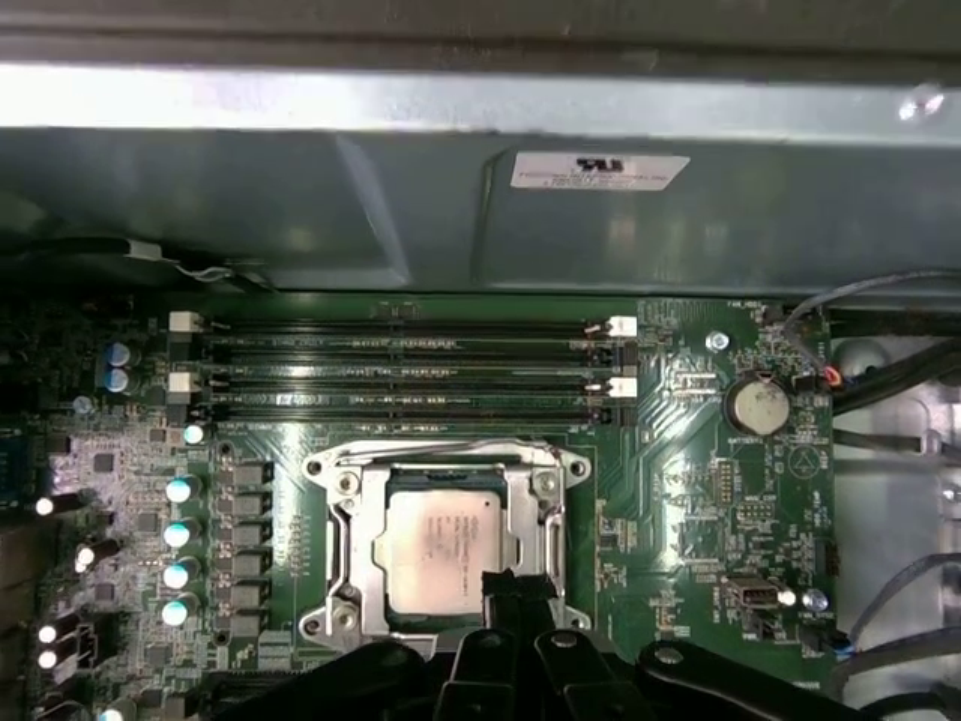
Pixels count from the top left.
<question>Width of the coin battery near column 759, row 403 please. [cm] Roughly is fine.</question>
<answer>around 2 centimetres</answer>
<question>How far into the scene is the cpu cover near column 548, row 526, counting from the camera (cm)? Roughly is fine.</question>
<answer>around 21 centimetres</answer>
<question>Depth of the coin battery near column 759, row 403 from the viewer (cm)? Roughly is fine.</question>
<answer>around 21 centimetres</answer>
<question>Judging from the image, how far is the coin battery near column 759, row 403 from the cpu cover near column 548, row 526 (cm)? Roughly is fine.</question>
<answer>around 9 centimetres</answer>
